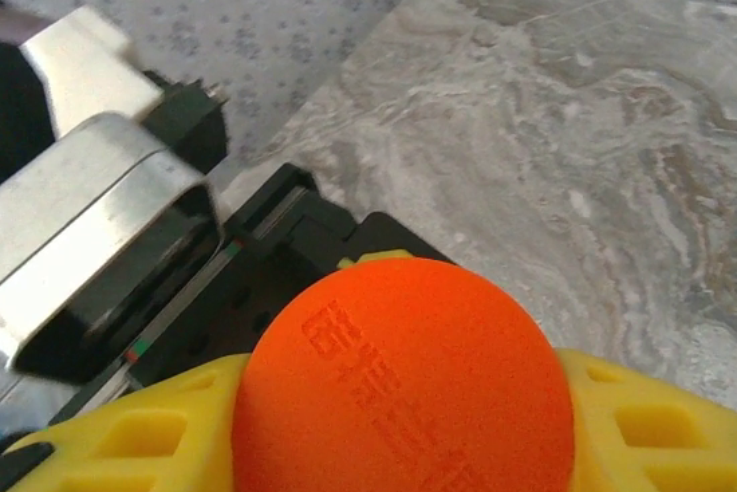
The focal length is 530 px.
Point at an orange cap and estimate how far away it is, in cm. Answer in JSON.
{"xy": [405, 385], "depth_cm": 7.6}
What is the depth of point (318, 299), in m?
0.082
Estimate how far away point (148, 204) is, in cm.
8.6
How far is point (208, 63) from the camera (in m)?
0.719
